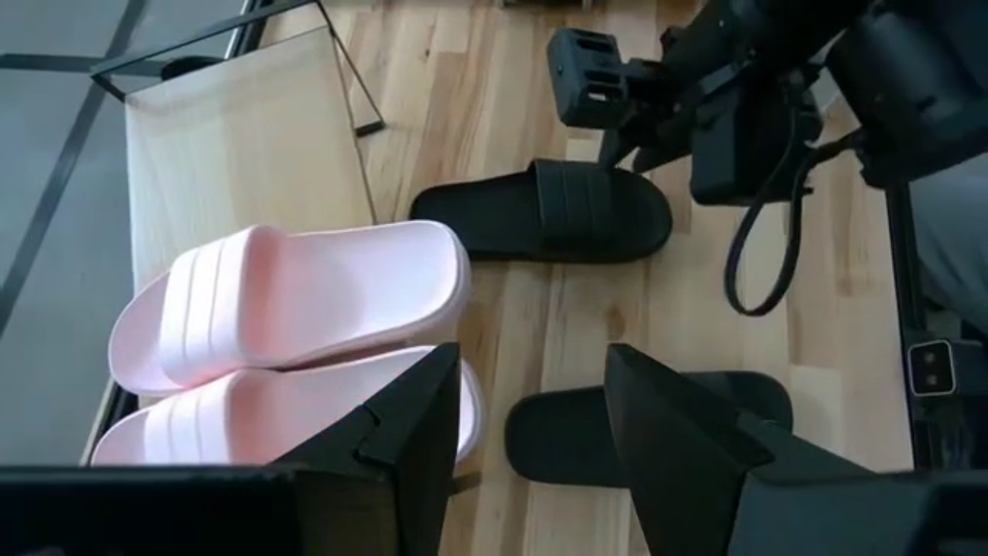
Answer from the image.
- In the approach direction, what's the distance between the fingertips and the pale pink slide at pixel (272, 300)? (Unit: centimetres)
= 22.0
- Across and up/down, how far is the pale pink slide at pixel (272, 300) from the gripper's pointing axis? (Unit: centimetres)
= 16.5 to the left, 7.3 down
